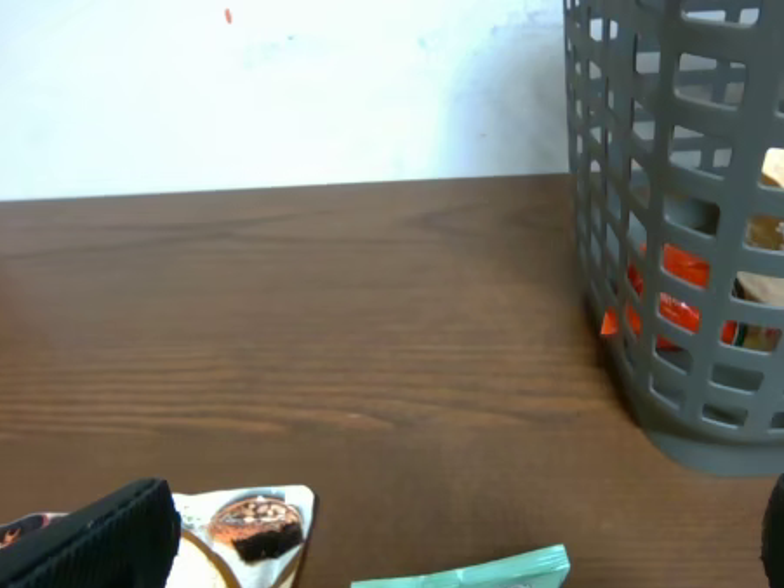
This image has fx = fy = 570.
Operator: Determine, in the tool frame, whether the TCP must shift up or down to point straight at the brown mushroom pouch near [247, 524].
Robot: down
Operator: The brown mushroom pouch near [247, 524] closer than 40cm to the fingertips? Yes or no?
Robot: yes
